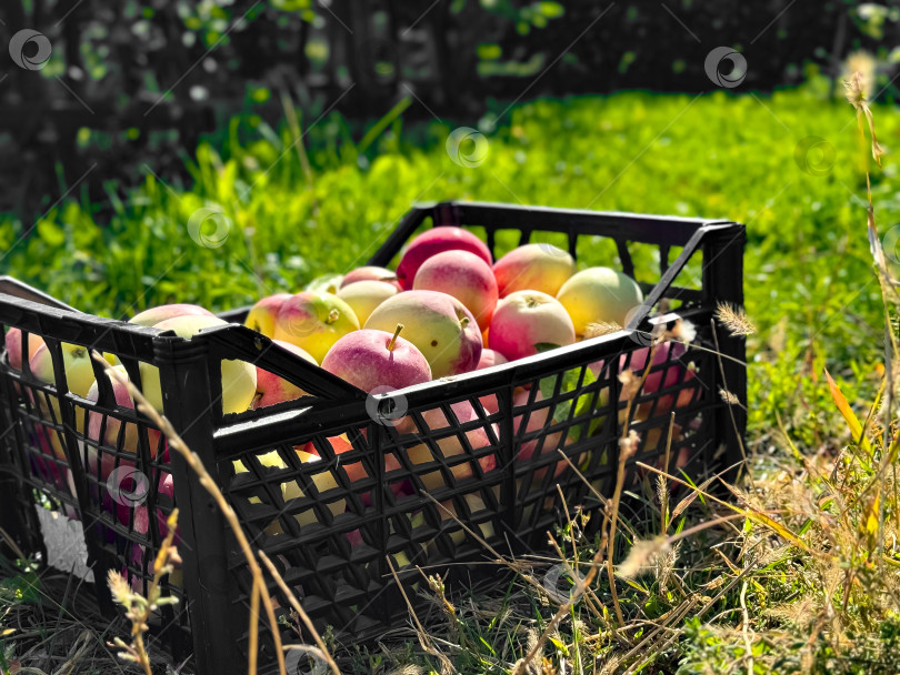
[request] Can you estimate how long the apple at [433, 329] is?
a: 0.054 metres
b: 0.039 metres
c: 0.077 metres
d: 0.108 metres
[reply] c: 0.077 metres
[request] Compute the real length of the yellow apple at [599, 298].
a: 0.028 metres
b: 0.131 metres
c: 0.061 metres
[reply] c: 0.061 metres
